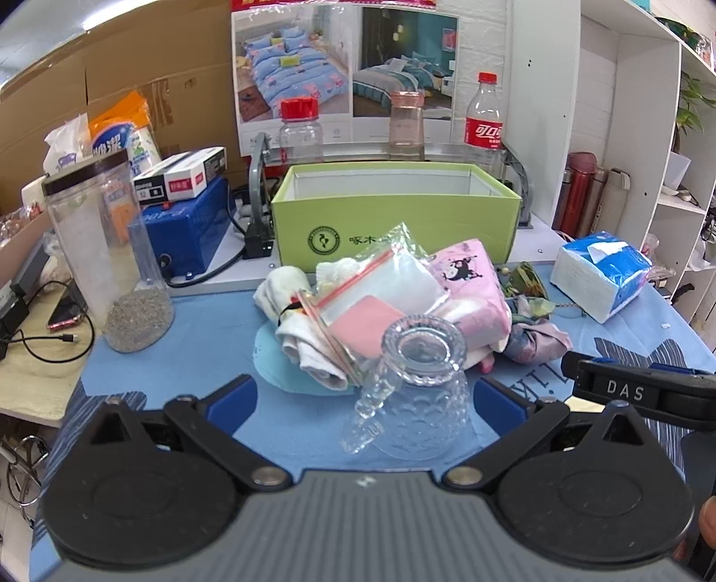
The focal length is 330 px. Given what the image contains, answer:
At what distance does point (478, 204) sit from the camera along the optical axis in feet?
1.125

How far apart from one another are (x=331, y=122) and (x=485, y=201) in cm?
34.3

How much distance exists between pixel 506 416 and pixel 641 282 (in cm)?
39.8

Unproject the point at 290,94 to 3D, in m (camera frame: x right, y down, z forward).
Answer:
(-0.135, -0.351, 0.487)

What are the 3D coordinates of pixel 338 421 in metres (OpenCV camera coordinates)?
(-0.023, 0.095, 0.243)

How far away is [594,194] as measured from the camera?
0.645 m

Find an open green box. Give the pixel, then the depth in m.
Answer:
(396, 211), 0.341 m

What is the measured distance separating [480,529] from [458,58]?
67.9 centimetres

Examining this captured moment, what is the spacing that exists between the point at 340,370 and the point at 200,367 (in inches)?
5.67

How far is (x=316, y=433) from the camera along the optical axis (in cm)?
23.3

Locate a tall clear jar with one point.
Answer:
(108, 260)

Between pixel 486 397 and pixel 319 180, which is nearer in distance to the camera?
pixel 486 397

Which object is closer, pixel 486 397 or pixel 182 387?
pixel 486 397

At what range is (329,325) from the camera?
25.0 cm

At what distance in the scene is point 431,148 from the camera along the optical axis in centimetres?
53.3

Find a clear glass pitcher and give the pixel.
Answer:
(416,394)

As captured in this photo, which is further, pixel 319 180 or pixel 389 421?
pixel 319 180

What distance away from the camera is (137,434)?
2.52 inches

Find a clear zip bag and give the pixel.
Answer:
(381, 291)

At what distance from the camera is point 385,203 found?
335mm

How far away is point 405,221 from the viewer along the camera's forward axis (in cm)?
35.0
